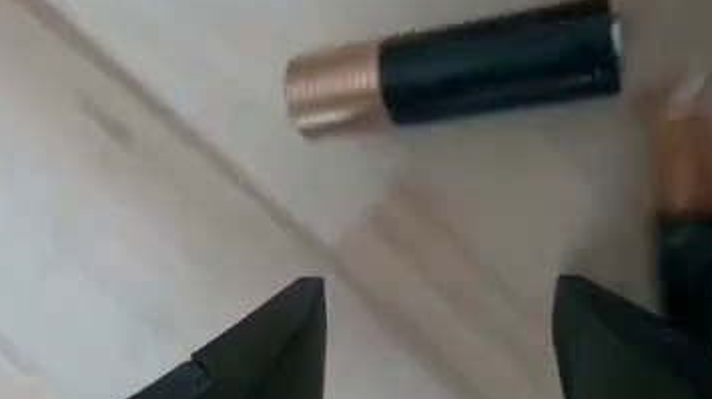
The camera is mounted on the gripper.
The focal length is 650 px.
**Give your best guess for how wide the black-and-copper cylindrical battery at (534, 59) is. Report lengths in m.**
0.013 meters.

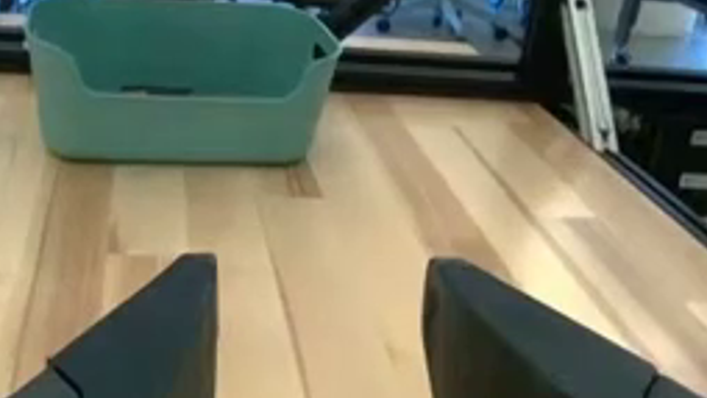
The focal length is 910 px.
**Give your best guess for how wide the bin at (162, 57) is. Report lengths in m.**
0.188 meters.

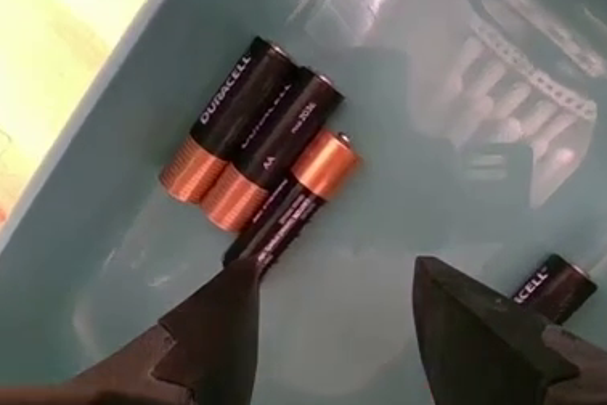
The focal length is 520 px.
**Give your best guess for how wide the black-and-copper battery at (260, 76) is. Report lengths in m.**
0.013 meters.

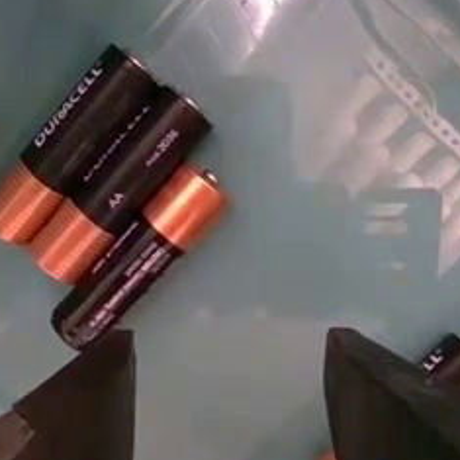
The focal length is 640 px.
**Give your best guess for how wide the coppery battery at (138, 165) is. Report lengths in m.**
0.014 meters.

